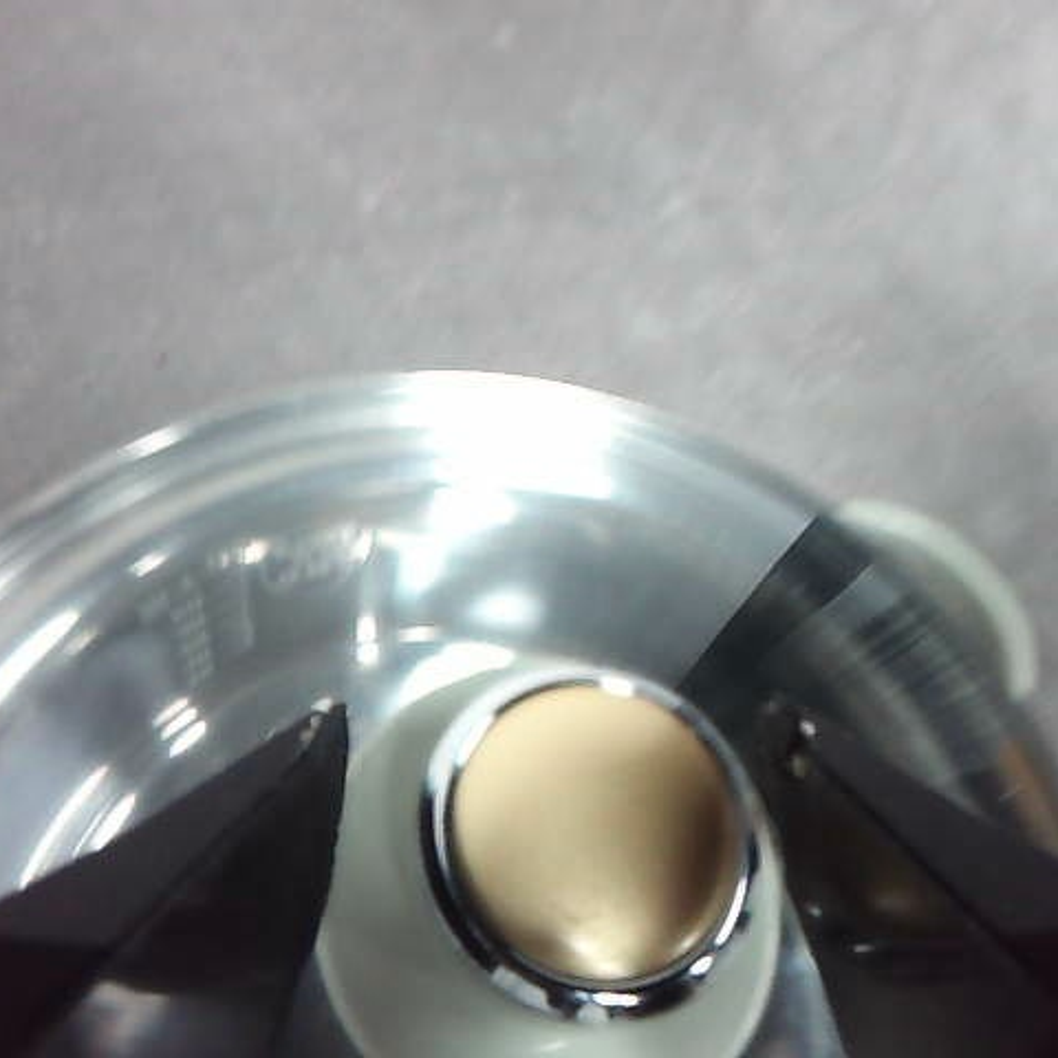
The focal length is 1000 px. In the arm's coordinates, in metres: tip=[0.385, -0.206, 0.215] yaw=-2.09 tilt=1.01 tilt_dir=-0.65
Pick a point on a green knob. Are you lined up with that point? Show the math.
Green knob: at (594, 829)
Where the gripper would land if lowered straight down: (547, 752)
Gap right in the picture ≈ 0.007 m
Gap up in the picture ≈ -0.010 m
Picture right, in the arm's axes = (cos(yaw), sin(yaw)) = (cos(-2.09), sin(-2.09)) = (-0.496, -0.868)
Picture up, in the arm's axes = (-sin(yaw), cos(yaw)) = (0.868, -0.496)
Move = gap right × picture right + gap up × picture up = 0.007 × (-0.496, -0.868) + (-0.010) × (0.868, -0.496) = (-0.012, -0.001) m
Target = tip + move = (0.385, -0.206) + (-0.012, -0.001) = (0.373, -0.207) m
Length of the move = √((-0.012)² + (-0.001)²) = 0.012 m
Lined up (within 0.02 m)? 0.012 < 0.02, so yes
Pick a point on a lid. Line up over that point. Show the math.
Lid: at (274, 576)
Where the gripper would land if lowered straight down: (547, 752)
Gap right in the picture ≈ -0.049 m
Gap up in the picture ≈ 0.068 m
Picture right, in the arm's axes = (cos(yaw), sin(yaw)) = (cos(-2.09), sin(-2.09)) = (-0.496, -0.868)
Picture up, in the arm's axes = (-sin(yaw), cos(yaw)) = (0.868, -0.496)
Move = gap right × picture right + gap up × picture up = -0.049 × (-0.496, -0.868) + 0.068 × (0.868, -0.496) = (0.083, 0.009) m
Target = tip + move = (0.385, -0.206) + (0.083, 0.009) = (0.468, -0.197) m
Length of the move = √(0.083² + 0.009²) = 0.083 m
Lined up before the move (within 0.02 m)? 0.083 ≥ 0.02, so no
